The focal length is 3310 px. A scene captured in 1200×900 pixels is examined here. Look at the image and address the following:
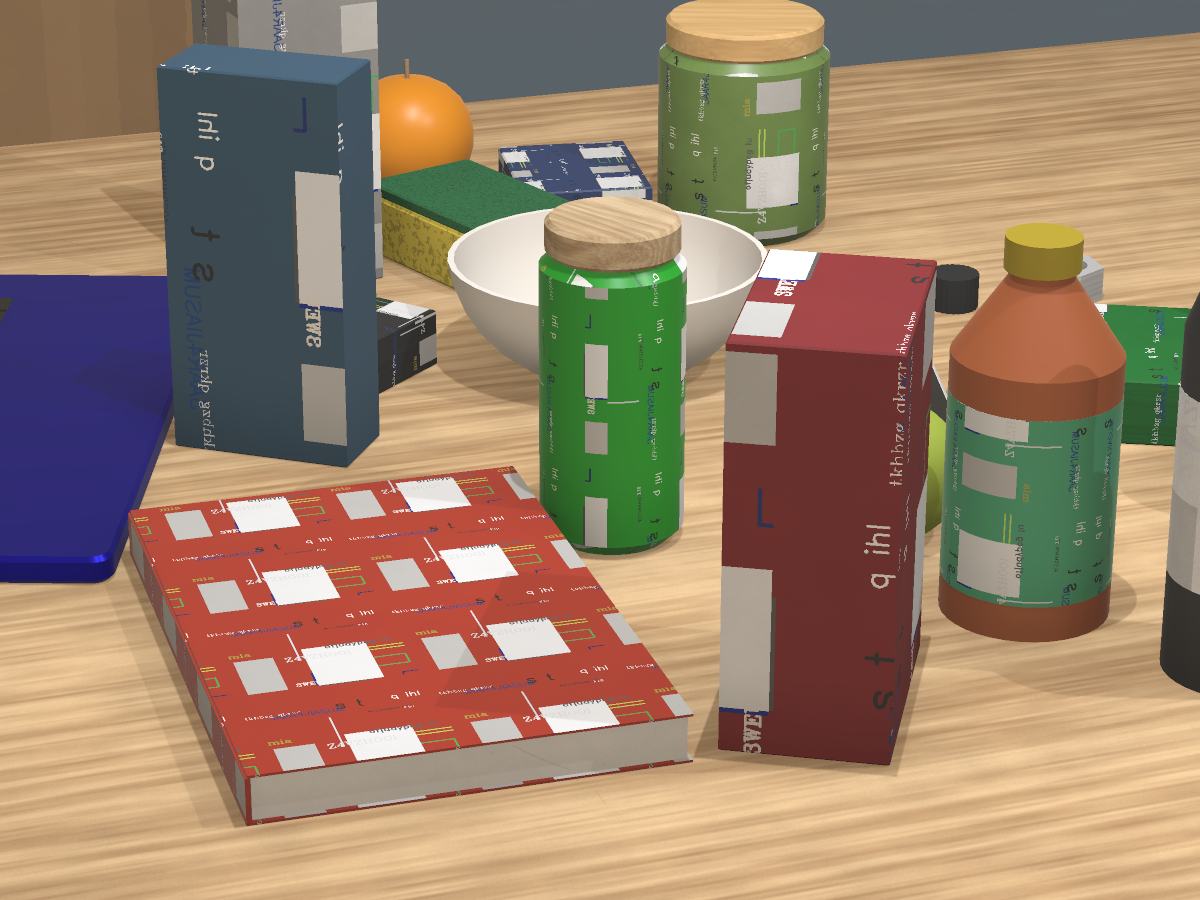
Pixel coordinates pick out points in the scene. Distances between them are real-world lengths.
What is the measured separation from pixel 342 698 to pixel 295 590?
9.6cm

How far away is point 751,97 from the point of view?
1.69 metres

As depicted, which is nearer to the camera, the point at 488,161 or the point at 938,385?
the point at 938,385

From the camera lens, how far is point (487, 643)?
124.6cm

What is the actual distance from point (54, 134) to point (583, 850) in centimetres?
287.0

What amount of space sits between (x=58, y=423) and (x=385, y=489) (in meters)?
0.18

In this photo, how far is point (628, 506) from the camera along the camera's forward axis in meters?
1.35

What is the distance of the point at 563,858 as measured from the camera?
1.14 m

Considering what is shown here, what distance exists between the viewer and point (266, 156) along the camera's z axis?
1.41 metres

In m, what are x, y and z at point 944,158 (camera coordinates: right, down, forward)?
(0.194, -0.165, 1.870)

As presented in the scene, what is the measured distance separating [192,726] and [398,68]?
13.042 feet

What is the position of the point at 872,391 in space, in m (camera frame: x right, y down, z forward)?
(0.094, -0.020, 1.144)

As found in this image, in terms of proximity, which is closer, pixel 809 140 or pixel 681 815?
pixel 681 815

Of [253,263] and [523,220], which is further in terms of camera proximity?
[523,220]

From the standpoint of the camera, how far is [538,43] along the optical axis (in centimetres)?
527.1

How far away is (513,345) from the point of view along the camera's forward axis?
1515 millimetres

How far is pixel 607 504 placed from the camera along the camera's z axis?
135.3 centimetres
